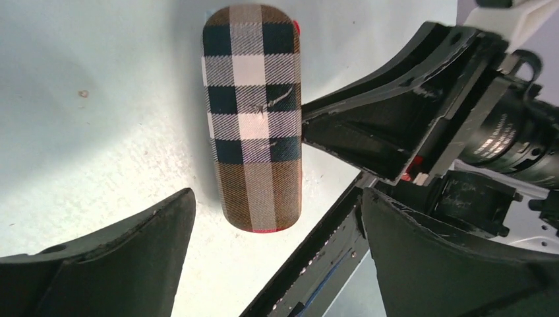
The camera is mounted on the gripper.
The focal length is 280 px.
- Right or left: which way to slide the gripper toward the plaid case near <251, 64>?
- left
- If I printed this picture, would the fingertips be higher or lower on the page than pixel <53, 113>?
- lower
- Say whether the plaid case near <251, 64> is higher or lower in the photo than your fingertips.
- higher
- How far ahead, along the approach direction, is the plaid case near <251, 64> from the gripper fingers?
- 60mm
